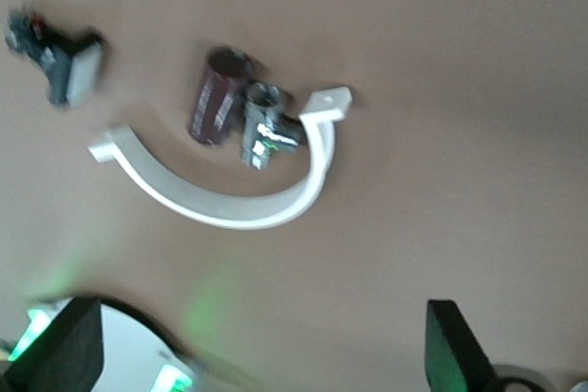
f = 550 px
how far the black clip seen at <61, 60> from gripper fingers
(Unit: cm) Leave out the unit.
24.4
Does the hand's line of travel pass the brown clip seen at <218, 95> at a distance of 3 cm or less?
No.
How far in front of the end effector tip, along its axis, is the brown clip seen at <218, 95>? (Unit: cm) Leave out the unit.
17.3
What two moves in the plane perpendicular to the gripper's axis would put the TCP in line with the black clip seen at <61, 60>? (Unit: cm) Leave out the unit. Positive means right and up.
[-13.7, 8.4]
